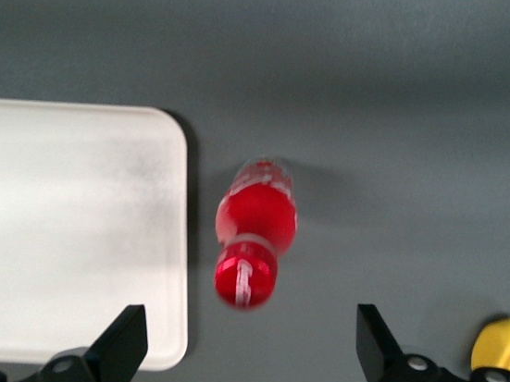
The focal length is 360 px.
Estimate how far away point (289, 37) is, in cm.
29.4
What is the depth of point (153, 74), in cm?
30.2
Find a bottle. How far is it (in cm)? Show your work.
Location: (256, 214)
Edges: (215, 232), (294, 234)
Span in the image = sqrt((294 - 215)^2 + (234 - 232)^2) = 79 px
Actual span ≈ 4.5 cm
Distance = focal length * actual span / span in the image = 360 * 4.5 / 79 = 20.5 cm
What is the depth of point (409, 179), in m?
0.322
